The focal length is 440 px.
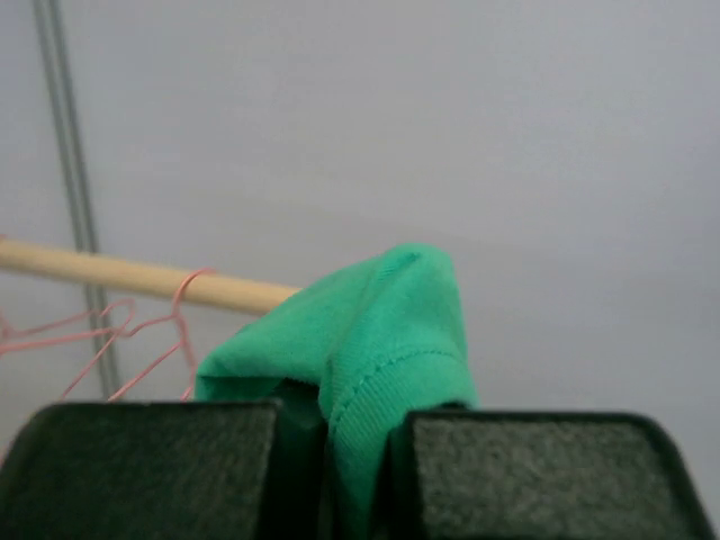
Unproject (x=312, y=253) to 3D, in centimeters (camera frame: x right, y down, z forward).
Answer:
(-7.1, -3.2, 63.7)

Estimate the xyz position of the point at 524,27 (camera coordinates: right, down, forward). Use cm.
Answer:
(17.4, -26.5, 46.4)

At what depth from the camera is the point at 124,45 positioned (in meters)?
0.643

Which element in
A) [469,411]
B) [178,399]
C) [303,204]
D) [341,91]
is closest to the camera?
[469,411]

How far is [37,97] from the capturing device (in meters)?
0.688

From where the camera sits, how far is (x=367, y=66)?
533mm

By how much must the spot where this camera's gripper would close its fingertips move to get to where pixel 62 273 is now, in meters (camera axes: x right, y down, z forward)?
(-0.267, -0.019, 0.241)

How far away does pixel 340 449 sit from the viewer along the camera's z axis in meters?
0.070

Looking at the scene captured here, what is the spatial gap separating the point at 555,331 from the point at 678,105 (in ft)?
0.900

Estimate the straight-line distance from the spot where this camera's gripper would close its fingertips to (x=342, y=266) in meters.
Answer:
0.477

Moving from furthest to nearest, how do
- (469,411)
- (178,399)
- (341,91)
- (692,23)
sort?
(178,399)
(341,91)
(692,23)
(469,411)

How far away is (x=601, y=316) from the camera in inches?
20.45

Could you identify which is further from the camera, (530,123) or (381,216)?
(381,216)

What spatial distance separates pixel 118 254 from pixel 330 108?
48.3 centimetres

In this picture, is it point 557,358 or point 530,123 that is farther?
point 557,358

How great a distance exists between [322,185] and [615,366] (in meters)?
0.438

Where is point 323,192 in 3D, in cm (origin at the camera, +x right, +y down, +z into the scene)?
(-5.2, -11.3, 60.2)

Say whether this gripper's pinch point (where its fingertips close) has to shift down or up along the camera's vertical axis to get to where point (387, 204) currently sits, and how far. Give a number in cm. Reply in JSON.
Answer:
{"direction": "up", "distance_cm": 11.1}

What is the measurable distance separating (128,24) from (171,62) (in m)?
0.087

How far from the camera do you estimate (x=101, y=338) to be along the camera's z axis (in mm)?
873

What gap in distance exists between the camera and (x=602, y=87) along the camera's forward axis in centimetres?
45.3

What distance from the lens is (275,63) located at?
572mm

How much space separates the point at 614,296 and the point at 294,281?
1.396 feet

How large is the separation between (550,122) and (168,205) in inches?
22.41

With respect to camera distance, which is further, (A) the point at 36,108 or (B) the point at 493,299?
(A) the point at 36,108

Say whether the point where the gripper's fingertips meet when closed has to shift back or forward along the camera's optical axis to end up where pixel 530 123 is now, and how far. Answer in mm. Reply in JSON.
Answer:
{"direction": "forward", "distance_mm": 337}

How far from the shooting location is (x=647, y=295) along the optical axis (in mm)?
495
